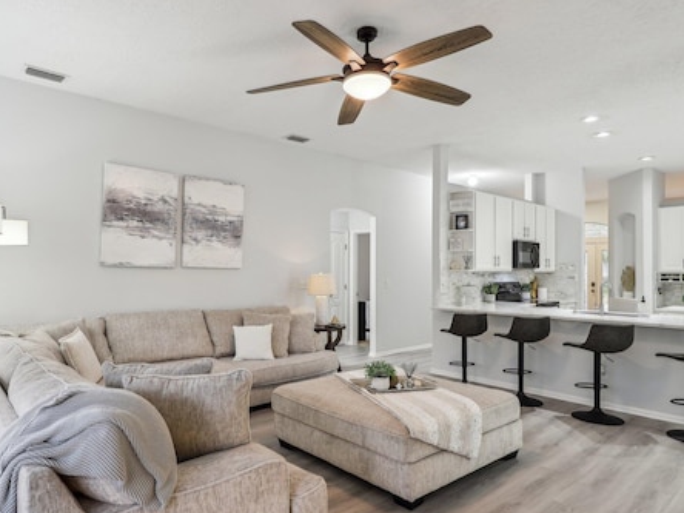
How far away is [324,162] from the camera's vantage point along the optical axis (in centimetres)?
633

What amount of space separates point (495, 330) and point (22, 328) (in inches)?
191

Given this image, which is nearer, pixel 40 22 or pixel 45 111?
pixel 40 22

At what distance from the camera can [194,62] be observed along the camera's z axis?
3.51 metres

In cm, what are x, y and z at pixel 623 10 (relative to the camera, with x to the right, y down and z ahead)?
(164, -145, 296)

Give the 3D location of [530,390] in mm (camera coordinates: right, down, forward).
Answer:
(2056, 1483, 5350)

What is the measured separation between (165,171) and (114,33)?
5.81ft

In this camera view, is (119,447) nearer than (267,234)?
Yes

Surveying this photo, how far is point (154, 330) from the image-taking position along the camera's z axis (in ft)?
14.0

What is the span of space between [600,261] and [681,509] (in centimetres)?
1052

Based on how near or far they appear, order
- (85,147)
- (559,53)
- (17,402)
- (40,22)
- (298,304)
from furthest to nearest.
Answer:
(298,304)
(85,147)
(559,53)
(40,22)
(17,402)

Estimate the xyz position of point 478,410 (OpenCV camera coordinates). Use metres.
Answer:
(0.83, 0.96, 2.98)

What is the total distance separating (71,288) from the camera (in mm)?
4035

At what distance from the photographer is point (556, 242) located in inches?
298

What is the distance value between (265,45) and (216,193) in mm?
2140

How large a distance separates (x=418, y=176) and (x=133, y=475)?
6999 millimetres

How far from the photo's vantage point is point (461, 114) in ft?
15.8

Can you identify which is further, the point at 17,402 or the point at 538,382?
the point at 538,382

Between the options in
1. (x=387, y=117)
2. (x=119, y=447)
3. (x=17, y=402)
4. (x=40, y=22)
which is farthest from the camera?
(x=387, y=117)

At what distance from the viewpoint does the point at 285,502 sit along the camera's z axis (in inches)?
71.3

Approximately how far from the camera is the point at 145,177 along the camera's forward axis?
4497mm

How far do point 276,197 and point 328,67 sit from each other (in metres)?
2.35

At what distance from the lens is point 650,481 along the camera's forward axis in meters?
3.15
